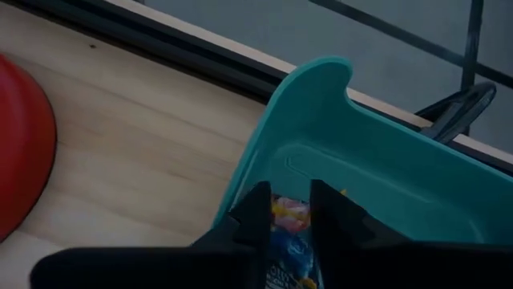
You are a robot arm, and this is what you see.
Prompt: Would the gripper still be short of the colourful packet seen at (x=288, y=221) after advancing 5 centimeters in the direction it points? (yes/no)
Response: No.

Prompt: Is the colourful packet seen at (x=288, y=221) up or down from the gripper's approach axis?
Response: Down.

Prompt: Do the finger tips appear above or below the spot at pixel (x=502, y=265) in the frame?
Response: Above.

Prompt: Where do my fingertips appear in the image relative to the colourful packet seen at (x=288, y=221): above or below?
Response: Above.

